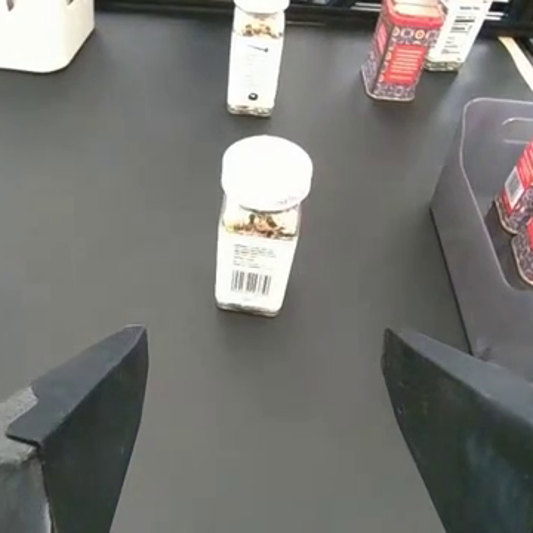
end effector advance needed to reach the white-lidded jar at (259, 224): 14.3cm
